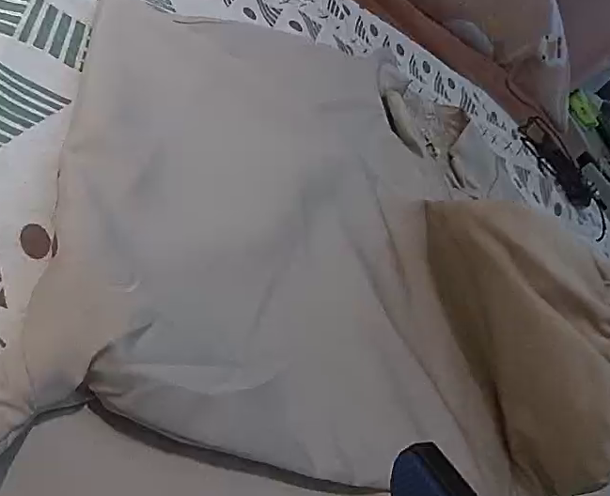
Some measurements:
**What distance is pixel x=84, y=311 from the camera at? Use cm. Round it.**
19 cm

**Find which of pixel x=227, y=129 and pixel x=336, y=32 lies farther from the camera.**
pixel x=336, y=32

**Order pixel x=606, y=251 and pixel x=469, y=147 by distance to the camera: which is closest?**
pixel x=469, y=147

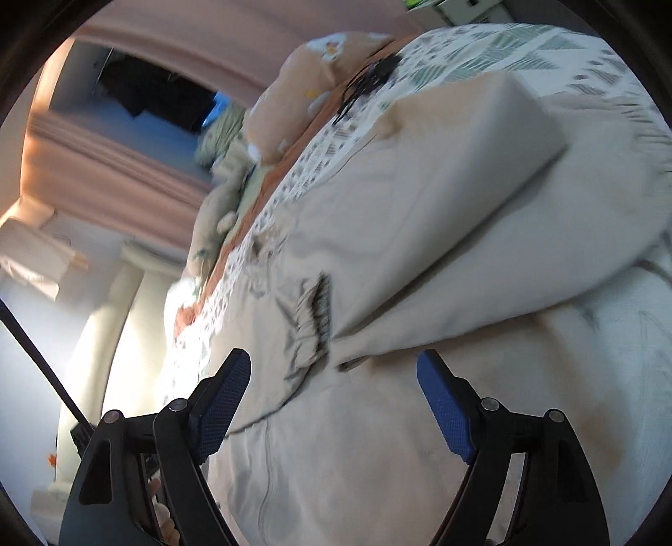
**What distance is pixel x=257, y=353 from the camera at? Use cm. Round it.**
45 cm

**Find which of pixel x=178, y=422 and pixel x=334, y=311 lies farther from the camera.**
pixel x=334, y=311

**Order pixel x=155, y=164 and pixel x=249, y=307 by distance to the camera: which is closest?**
pixel x=249, y=307

